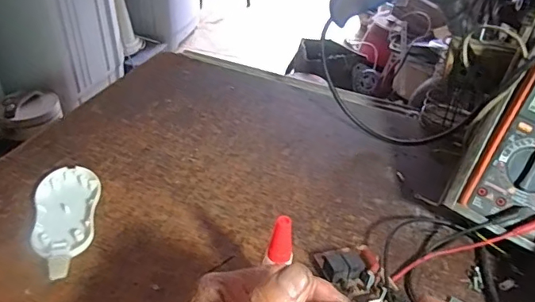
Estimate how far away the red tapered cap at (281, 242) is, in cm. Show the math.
Edge pixels: (289, 216), (275, 263)
Actual span ≈ 3.7 cm
Span in pixels = √((289 − 275)² + (263 − 216)²) = 49 px
Focal length ≈ 480 px
Depth = focal length × actual span / span in pixels = 480 × 3.7 / 49 = 36.2 cm
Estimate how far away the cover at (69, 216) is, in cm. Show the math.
Edge pixels: (73, 166), (54, 280)
Actual span ≈ 11.1 cm
Span in pixels = √((73 − 54)² + (280 − 166)²) = 116 px
Depth = focal length × actual span / span in pixels = 480 × 11.1 / 116 = 45.9 cm
